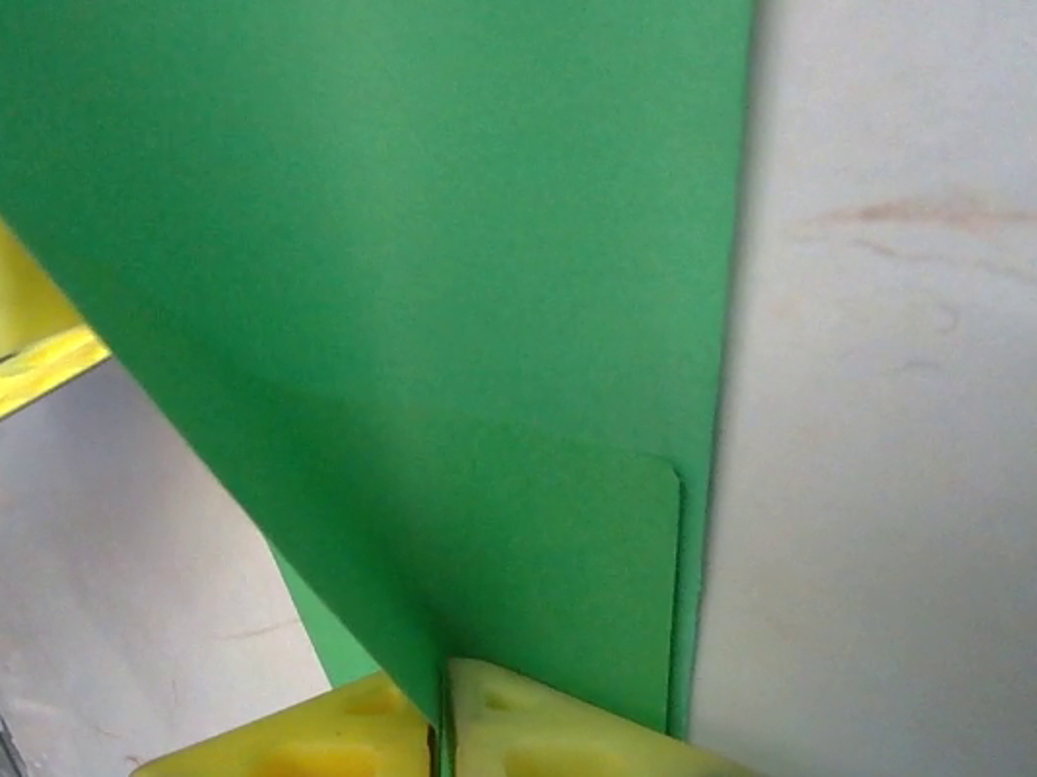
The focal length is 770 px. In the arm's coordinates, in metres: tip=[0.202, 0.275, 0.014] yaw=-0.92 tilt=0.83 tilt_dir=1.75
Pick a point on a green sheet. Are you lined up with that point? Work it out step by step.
Green sheet: at (393, 218)
Going straight down, the gripper lands at: (467, 689)
Offset right in the image ≈ -0.004 m
Offset up in the image ≈ 0.057 m
Image right, in the arm's axes = (cos(yaw), sin(yaw)) = (cos(-0.92), sin(-0.92)) = (0.606, -0.796)
Image up, in the arm's axes = (-sin(yaw), cos(yaw)) = (0.796, 0.606)
Move = offset right × image right + offset up × image up = -0.004 × (0.606, -0.796) + 0.057 × (0.796, 0.606) = (0.043, 0.038) m
Goal = tip + move = (0.202, 0.275) + (0.043, 0.038) = (0.245, 0.313) m
Distance to move = √(0.043² + 0.038²) = 0.057 m
Lined up (within 0.02 m)? 0.057 ≥ 0.02, so no
